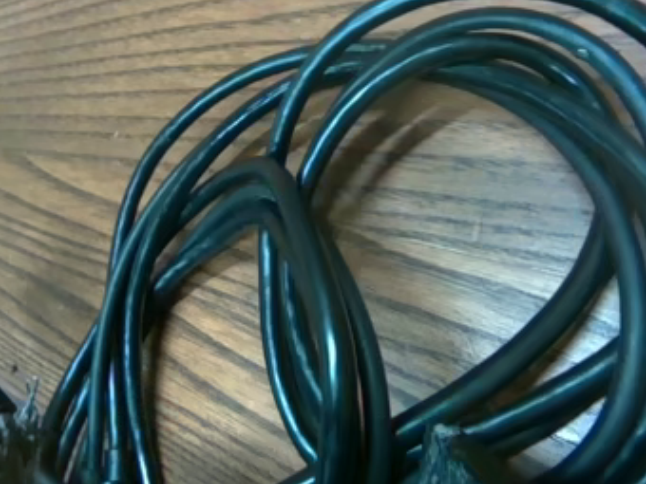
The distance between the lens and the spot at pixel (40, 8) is 23.7 cm.
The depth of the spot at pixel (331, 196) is 14.4 cm.
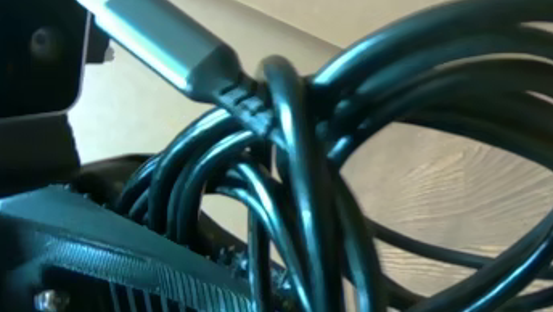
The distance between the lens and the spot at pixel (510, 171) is 49.6 cm.
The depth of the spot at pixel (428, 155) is 71.4 cm.
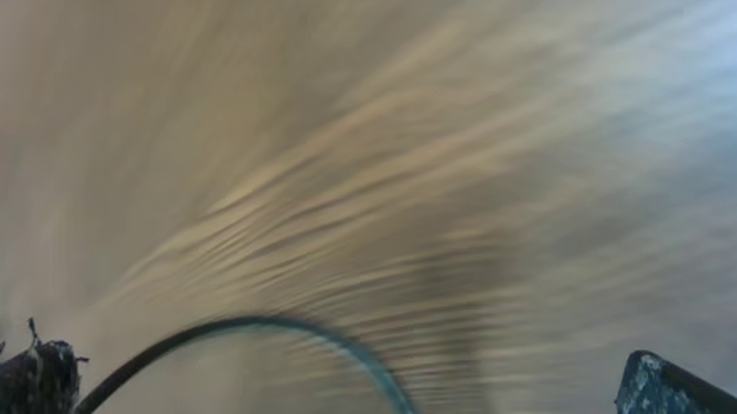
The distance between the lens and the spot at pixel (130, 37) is 37.6 cm.
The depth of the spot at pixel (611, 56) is 15.0 cm.
